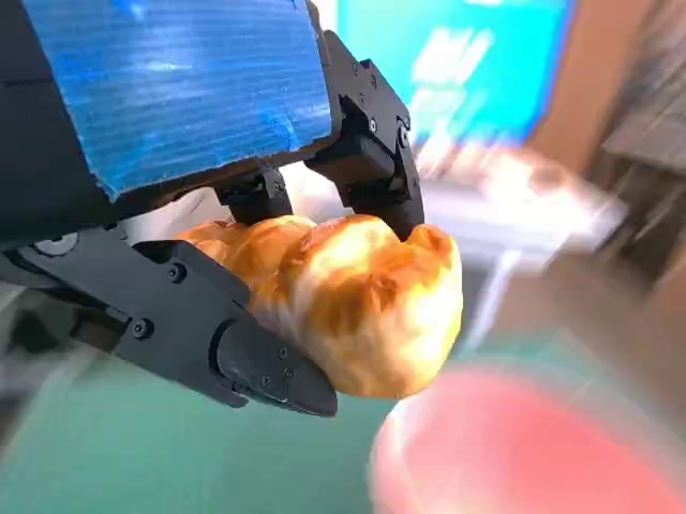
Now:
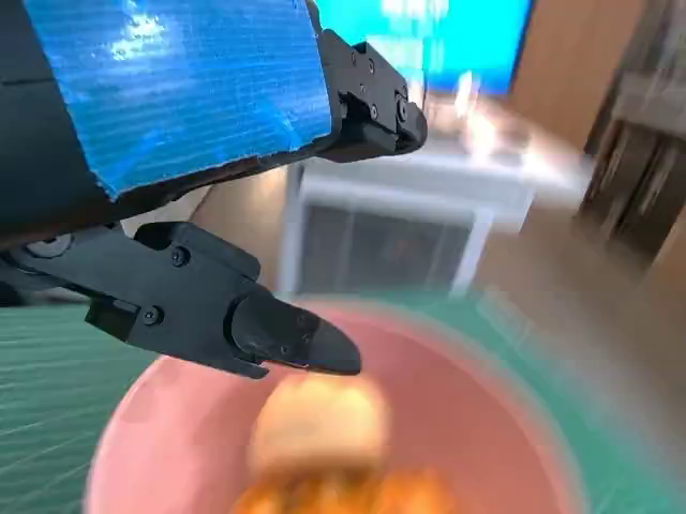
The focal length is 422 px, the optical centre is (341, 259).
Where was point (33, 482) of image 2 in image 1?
out of view
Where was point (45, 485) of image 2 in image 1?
out of view
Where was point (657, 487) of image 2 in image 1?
out of view
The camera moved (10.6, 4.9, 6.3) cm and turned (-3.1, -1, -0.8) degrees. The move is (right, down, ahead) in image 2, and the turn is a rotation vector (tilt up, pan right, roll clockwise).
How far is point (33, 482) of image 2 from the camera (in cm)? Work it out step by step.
Match in image 1: out of view, so can't triangulate
Estimated depth: about 23.6 cm
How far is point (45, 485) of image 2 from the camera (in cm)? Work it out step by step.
Match in image 1: out of view, so can't triangulate
Estimated depth: about 23.6 cm
